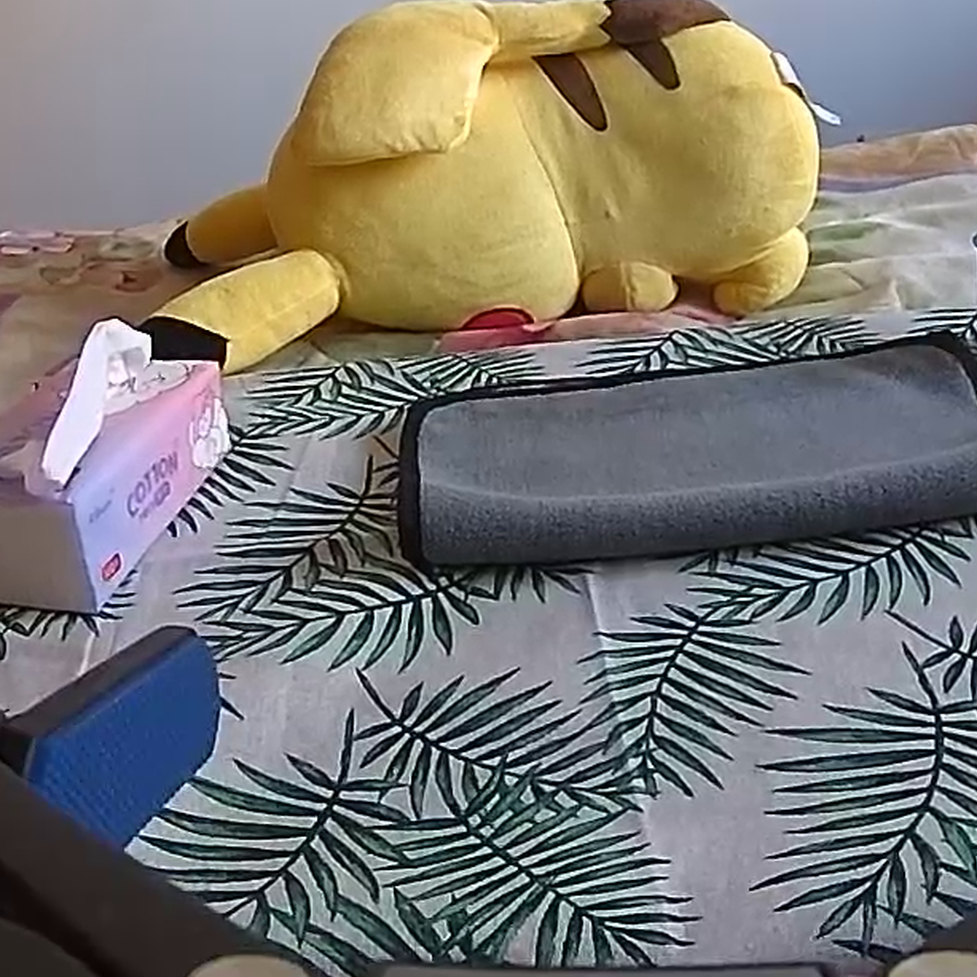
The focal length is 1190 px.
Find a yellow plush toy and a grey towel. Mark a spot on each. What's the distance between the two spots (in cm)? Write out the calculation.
Yellow plush toy: pixel (477, 153), depth ≈ 75.1 cm
Grey towel: pixel (883, 435), depth ≈ 54.2 cm
Difference in the image plane ≈ 27.0 cm
Depth difference = 75.1 - 54.2 = 20.9 cm
Distance = √(difference in the image plane² + depth difference²) = √(27.0² + 20.9²) = 34.1 cm
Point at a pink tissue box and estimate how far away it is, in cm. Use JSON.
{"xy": [7, 536], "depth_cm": 43.6}
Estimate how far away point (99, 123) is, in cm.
171.2
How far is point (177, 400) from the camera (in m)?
0.53
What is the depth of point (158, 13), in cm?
165.8
